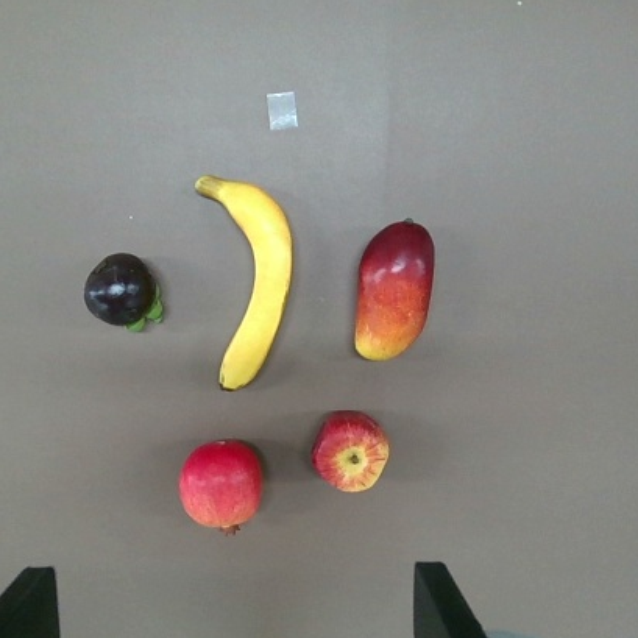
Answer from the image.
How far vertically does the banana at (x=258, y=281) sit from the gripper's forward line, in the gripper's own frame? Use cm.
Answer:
Around 9.0 cm up, I think.
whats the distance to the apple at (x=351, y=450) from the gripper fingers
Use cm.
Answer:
It measures 37.1 cm.
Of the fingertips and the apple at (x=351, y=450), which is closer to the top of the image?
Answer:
The apple at (x=351, y=450) is closer to the top edge than the fingertips.
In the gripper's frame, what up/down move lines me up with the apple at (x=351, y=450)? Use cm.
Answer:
Go 5.6 cm down.
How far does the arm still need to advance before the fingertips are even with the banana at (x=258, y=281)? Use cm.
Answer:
It's 38.1 cm.
